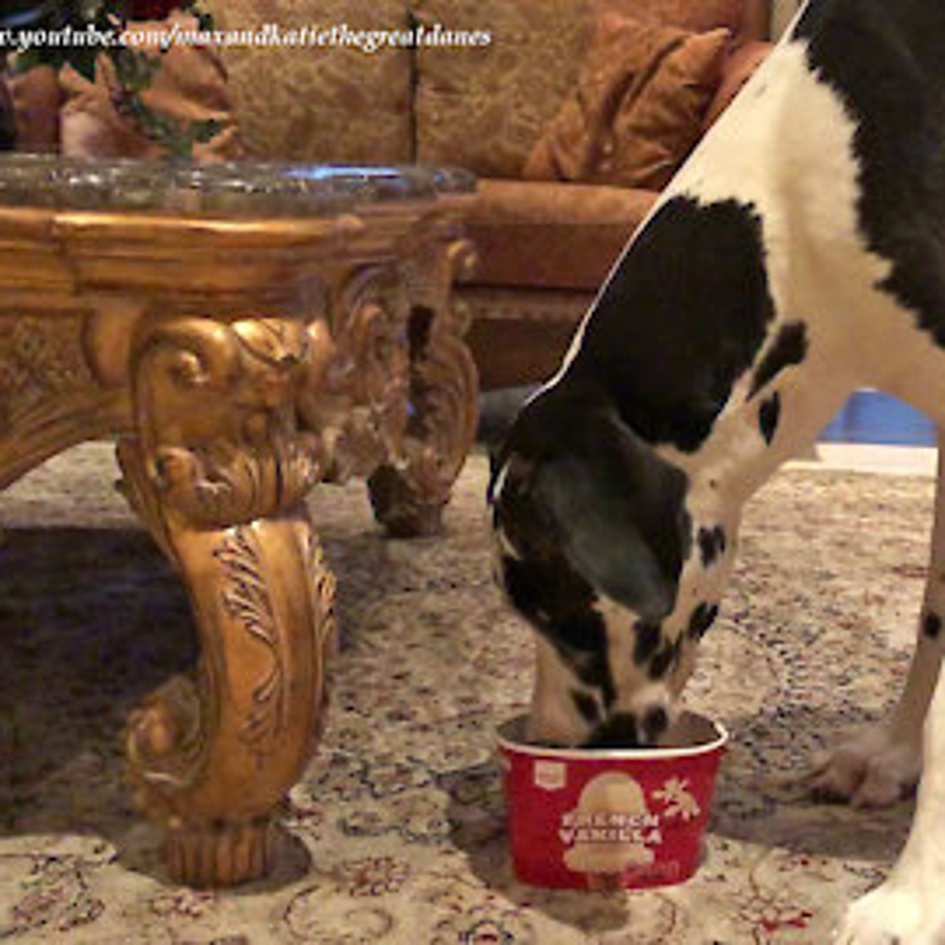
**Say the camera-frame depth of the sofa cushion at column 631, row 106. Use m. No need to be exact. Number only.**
3.6

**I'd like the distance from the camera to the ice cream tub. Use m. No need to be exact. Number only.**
1.8

